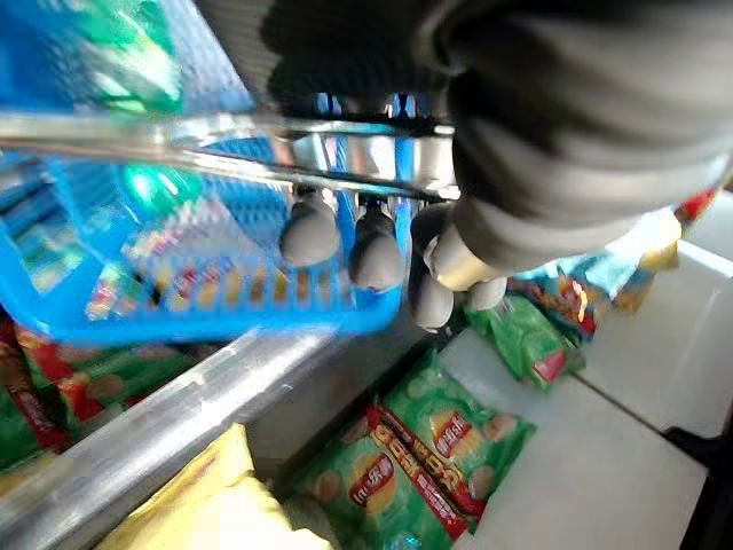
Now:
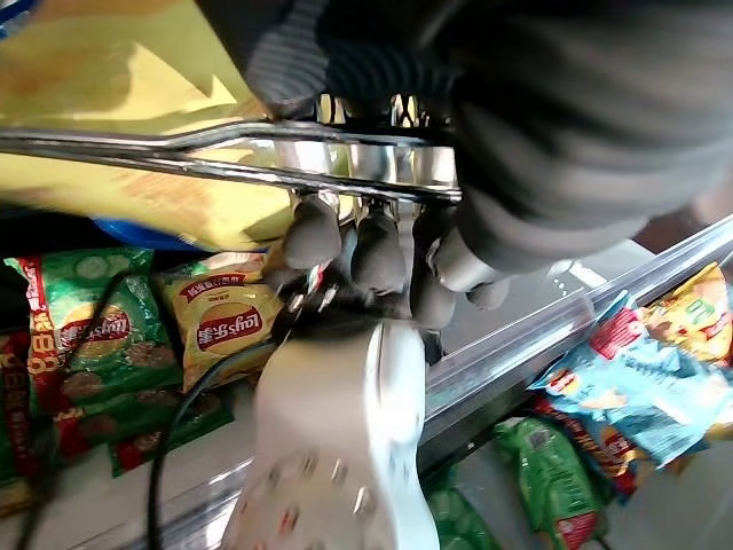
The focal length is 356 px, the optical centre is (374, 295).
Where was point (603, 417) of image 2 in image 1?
[557, 273]
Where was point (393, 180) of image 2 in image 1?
moved
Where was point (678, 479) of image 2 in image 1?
[634, 316]
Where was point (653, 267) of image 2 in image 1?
hidden
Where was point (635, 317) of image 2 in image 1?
hidden
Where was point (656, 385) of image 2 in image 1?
hidden
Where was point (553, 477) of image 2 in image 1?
[523, 333]
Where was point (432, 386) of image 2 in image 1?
hidden
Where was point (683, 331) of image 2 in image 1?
hidden
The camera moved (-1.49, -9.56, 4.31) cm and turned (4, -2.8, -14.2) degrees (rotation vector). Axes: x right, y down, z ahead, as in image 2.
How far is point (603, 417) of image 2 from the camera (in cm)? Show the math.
Same point in image 1: (557, 273)
Lens distortion: small
Without the rotation = (557, 273) rotated by (-4, 2.8, 14.2) degrees = (577, 346)
Parallax in y = 346 - 417 = -71 px
Pixels from centre = 346 - 295 = 51 px
Depth = (focal length * move down - pixels from centre * move ahead) / parallax = (356 * (-9.56) - 51 * 4.31) / (-71) = (-3403.36 - 219.81) / (-71) = -3623.17 / (-71) = 51.0 cm
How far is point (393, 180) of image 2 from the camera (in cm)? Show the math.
Same point in image 1: it moved, so can't triangulate
Estimated depth ≈ 11.7 cm
